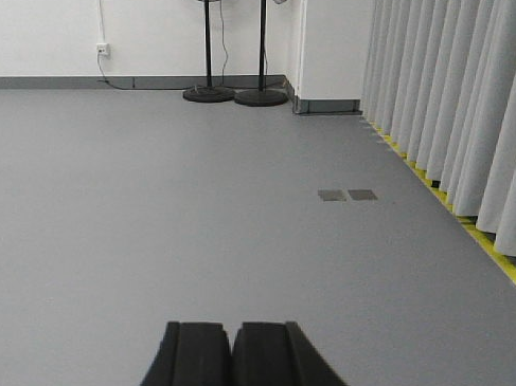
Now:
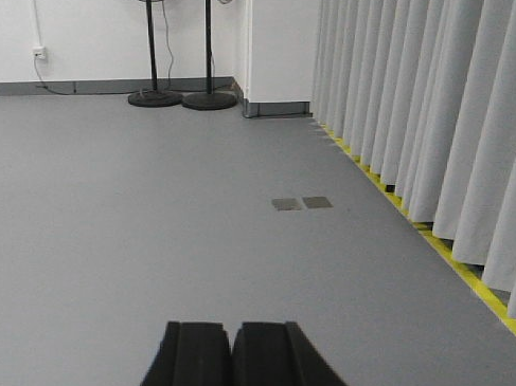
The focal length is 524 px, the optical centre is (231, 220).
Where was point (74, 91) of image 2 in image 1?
[133, 86]
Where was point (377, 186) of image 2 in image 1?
[423, 181]
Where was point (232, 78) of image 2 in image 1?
[284, 76]
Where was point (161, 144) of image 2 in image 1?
[213, 136]
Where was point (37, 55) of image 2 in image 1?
[101, 51]
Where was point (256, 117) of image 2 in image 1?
[306, 114]
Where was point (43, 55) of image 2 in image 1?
[106, 51]
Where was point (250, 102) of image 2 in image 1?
[301, 99]
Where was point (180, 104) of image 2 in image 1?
[232, 100]
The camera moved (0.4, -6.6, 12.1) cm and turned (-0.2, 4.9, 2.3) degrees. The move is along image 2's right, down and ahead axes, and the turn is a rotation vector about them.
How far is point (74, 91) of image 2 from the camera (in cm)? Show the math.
In image 1: (133, 86)
Lens distortion: small
Corrected for the turn = (133, 86) rotated by (0.2, -4.9, -2.3) degrees = (80, 86)
Shift in x = 80 - 74 = 6 px, too small to triangulate
Depth by eye ≈ 407.2 cm
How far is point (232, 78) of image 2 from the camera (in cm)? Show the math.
In image 1: (284, 76)
Lens distortion: small
Corrected for the turn = (284, 76) rotated by (0.2, -4.9, -2.3) degrees = (233, 74)
Shift in y = 74 - 78 = -4 px, too small to triangulate
Depth by eye ≈ 411.2 cm
